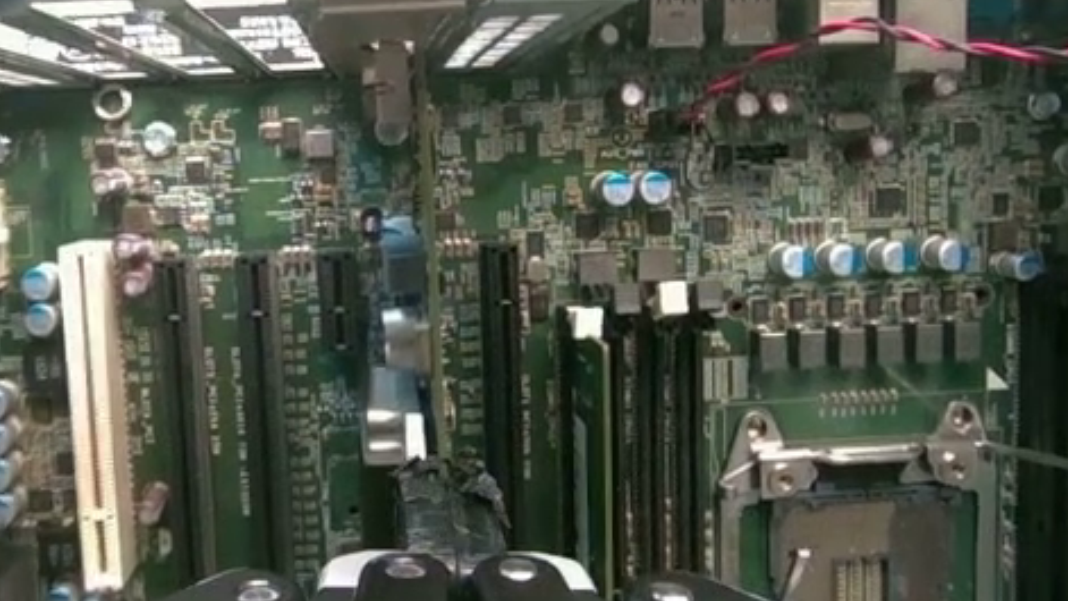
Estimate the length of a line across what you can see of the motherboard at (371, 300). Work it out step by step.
Actual size ≈ 26.5 cm
Opposite edges: (6, 284), (1017, 330)
Apparent size = √((1017 − 6)² + (330 − 284)²) = 1012 px
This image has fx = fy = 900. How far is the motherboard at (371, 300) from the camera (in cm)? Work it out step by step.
Depth = focal length × actual size ÷ apparent size = 900 × 26.5 ÷ 1012 = 23.6 cm
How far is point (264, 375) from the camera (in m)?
0.227
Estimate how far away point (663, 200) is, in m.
0.223
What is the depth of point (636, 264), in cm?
22.9
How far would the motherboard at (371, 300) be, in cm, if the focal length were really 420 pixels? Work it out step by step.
Depth = focal length × actual size ÷ apparent size = 420 × 26.5 ÷ 1012 = 11.0 cm
